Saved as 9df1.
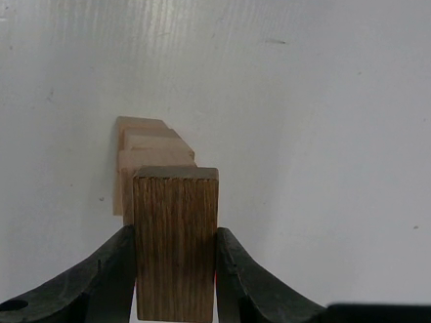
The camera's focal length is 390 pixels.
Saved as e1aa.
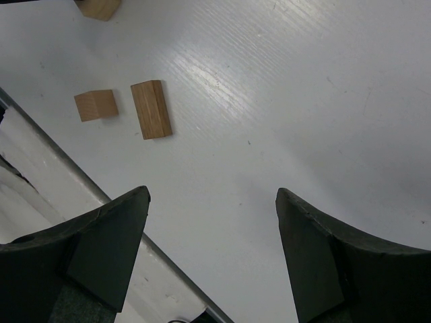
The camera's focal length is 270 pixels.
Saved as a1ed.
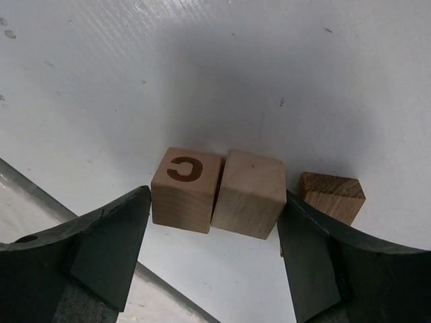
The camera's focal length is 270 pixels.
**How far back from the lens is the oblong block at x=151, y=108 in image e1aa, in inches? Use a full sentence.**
Along the camera's viewing axis, the oblong block at x=151, y=108 in image e1aa is 10.9 inches out.

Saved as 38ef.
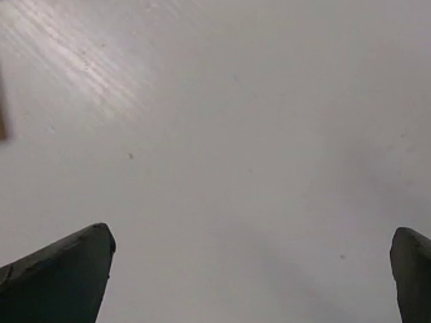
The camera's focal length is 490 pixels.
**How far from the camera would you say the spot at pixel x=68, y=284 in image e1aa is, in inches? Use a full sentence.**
Relative to the camera, the spot at pixel x=68, y=284 in image e1aa sits at a depth of 2.9 inches.

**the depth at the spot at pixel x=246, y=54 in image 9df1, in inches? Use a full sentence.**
The camera depth at the spot at pixel x=246, y=54 in image 9df1 is 10.4 inches.

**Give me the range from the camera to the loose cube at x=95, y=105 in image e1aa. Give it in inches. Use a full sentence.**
Measured from the camera, the loose cube at x=95, y=105 in image e1aa is 11.3 inches away.

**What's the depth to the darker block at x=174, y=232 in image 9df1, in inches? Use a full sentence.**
The range from the camera to the darker block at x=174, y=232 in image 9df1 is 5.2 inches.

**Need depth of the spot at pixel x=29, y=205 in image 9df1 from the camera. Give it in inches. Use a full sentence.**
The estimated depth of the spot at pixel x=29, y=205 in image 9df1 from the camera is 9.9 inches.

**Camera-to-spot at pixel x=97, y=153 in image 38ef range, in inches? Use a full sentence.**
Relative to the camera, the spot at pixel x=97, y=153 in image 38ef sits at a depth of 13.7 inches.

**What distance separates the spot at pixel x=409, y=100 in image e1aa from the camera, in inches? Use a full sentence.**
The camera depth at the spot at pixel x=409, y=100 in image e1aa is 7.9 inches.

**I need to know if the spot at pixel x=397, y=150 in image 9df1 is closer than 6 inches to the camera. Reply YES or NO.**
NO

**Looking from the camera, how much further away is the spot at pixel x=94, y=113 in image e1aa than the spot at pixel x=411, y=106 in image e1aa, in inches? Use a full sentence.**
Taking the spot at pixel x=411, y=106 in image e1aa as the reference, the spot at pixel x=94, y=113 in image e1aa is farther away by 3.5 inches.

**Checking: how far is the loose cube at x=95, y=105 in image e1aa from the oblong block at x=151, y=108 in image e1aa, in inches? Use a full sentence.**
The real-world distance between the loose cube at x=95, y=105 in image e1aa and the oblong block at x=151, y=108 in image e1aa is approximately 2.5 inches.

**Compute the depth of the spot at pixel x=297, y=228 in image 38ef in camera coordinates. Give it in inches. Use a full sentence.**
From where the picture was taken, the spot at pixel x=297, y=228 in image 38ef is about 13.3 inches away.

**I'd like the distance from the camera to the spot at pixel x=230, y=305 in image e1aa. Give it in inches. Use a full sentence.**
From the lens, the spot at pixel x=230, y=305 in image e1aa is about 13.0 inches away.

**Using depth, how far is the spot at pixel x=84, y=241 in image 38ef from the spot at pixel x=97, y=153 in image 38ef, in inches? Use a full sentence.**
The vector from the spot at pixel x=84, y=241 in image 38ef to the spot at pixel x=97, y=153 in image 38ef has a length of 8.7 inches.

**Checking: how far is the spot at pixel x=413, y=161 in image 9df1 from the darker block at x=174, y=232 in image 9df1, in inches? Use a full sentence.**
Measured point to point, the spot at pixel x=413, y=161 in image 9df1 and the darker block at x=174, y=232 in image 9df1 are 10.3 inches apart.

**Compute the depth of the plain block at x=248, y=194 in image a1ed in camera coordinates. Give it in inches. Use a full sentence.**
The image puts the plain block at x=248, y=194 in image a1ed at a depth of 4.7 inches.

